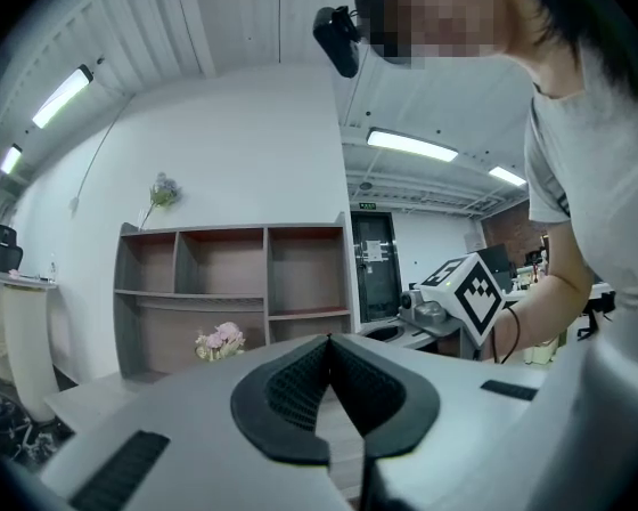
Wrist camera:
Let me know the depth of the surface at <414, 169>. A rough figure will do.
244 centimeters or so.
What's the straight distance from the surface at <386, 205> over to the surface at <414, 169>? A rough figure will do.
Roughly 104 centimeters.
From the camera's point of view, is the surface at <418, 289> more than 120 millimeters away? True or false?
true
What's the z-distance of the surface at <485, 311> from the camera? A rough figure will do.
I'd estimate 12 centimeters.
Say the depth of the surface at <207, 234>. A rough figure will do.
About 54 centimeters.
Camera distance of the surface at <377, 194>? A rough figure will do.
Roughly 329 centimeters.
